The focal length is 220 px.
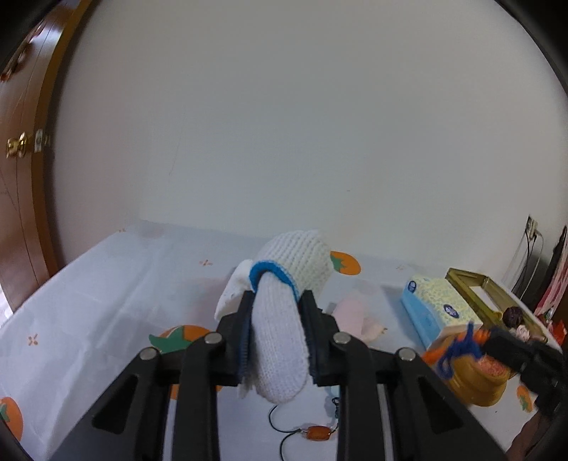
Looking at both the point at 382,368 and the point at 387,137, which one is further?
the point at 387,137

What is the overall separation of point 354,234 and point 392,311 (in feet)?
0.661

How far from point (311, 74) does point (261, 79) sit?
0.095m

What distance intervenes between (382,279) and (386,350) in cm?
19.1

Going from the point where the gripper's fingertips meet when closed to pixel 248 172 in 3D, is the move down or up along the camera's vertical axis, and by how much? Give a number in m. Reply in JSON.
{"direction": "up", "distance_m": 0.169}

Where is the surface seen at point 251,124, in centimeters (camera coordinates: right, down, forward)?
(-4.9, -22.0, 36.0)

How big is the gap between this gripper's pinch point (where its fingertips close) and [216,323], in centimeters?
12.4

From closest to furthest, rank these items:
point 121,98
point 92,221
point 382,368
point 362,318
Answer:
point 382,368 → point 362,318 → point 121,98 → point 92,221

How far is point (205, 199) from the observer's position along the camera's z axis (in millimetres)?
421

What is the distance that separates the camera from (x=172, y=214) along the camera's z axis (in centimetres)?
43.2

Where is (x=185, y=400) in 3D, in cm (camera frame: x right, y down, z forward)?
(-2.8, 4.8, 4.8)

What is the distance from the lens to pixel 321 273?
135 mm

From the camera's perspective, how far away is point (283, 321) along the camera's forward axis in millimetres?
90

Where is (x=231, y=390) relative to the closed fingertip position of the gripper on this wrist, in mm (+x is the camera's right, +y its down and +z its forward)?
(-39, 89, 18)

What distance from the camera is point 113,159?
1.221 feet

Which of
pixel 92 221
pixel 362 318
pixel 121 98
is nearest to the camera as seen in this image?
pixel 362 318

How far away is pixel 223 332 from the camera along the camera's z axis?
0.087m

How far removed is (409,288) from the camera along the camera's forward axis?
11.72 inches

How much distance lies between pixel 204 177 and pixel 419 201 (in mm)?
471

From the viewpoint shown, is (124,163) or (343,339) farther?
(124,163)

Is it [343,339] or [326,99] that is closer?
[343,339]

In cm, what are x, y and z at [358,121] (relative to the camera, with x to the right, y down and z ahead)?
(15.4, -23.3, 35.2)

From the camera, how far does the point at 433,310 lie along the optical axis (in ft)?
0.731

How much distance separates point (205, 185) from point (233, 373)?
40.0 cm

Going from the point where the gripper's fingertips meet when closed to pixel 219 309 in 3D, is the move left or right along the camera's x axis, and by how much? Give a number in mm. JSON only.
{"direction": "left", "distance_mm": 62}

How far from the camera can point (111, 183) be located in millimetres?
395

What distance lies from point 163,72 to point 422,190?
622 millimetres
